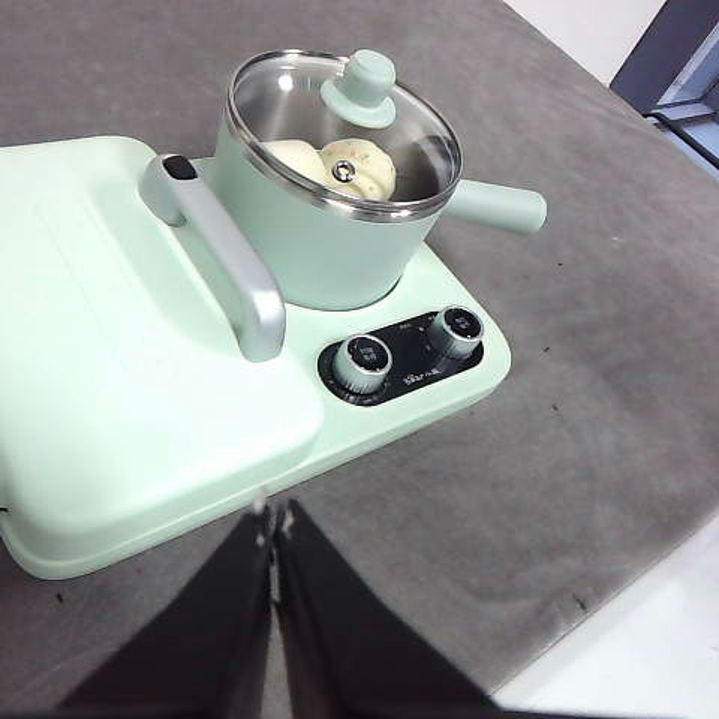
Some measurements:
Does the knob measure less than 3 inches from side to side? Reply YES or NO. YES.
